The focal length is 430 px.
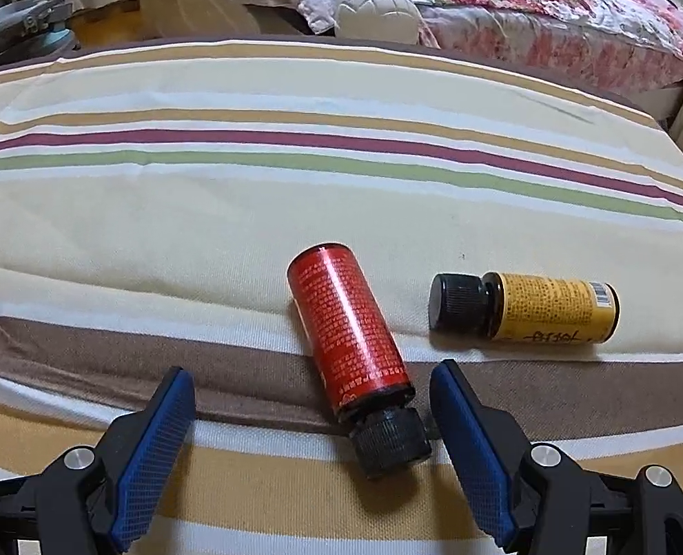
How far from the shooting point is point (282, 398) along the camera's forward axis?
12.6cm

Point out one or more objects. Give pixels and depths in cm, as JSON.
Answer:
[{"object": "yellow bottle", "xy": [525, 306], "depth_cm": 13.1}, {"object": "red bottle", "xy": [346, 334], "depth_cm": 11.8}, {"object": "table", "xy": [167, 231], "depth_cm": 16.1}]

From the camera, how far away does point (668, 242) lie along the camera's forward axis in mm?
191

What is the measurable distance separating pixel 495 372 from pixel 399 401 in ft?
0.148

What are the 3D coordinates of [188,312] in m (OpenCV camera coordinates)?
(-0.053, 0.013, 0.140)

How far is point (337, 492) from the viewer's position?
11.0cm

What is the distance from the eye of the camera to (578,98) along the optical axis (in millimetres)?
287

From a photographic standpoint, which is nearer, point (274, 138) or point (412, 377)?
point (412, 377)

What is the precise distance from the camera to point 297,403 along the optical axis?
12.6cm

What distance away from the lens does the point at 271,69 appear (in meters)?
0.253

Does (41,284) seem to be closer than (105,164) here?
Yes

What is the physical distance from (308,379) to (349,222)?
71mm

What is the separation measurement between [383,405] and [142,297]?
93mm

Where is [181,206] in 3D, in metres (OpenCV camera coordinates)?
(-0.068, -0.030, 0.170)

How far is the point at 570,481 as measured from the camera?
0.067 metres

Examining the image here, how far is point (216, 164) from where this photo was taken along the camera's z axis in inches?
7.43

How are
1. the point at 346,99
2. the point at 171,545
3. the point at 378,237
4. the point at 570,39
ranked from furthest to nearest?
1. the point at 570,39
2. the point at 346,99
3. the point at 378,237
4. the point at 171,545

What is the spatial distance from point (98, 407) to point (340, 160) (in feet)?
0.494
